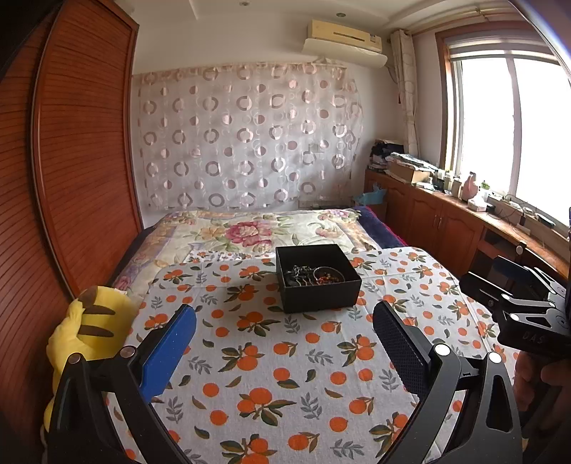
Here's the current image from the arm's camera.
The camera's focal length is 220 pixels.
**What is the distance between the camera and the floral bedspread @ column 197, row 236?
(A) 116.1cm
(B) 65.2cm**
(A) 116.1cm

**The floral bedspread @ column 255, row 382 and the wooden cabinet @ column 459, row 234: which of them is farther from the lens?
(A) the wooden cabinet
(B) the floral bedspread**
(A) the wooden cabinet

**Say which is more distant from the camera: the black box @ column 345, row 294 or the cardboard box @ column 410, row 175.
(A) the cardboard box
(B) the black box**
(A) the cardboard box

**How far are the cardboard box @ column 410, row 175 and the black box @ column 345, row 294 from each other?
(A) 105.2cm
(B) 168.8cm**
(B) 168.8cm

